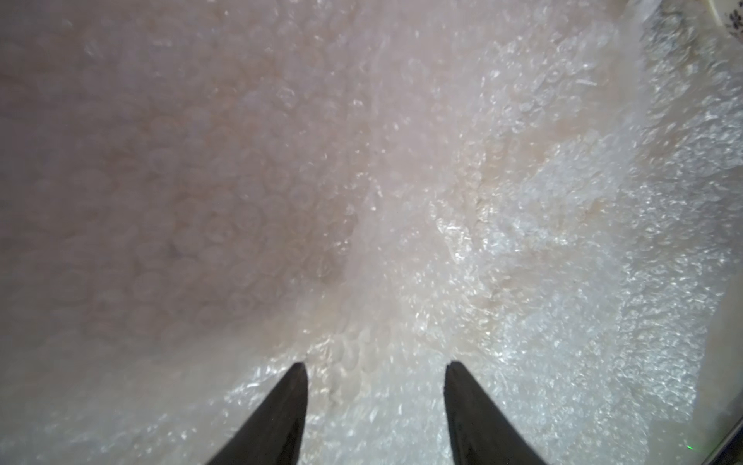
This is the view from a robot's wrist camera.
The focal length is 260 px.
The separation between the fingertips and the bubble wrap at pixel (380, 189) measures 7.3 centimeters.
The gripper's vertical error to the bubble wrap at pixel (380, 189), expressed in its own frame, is 4.9 centimeters up.
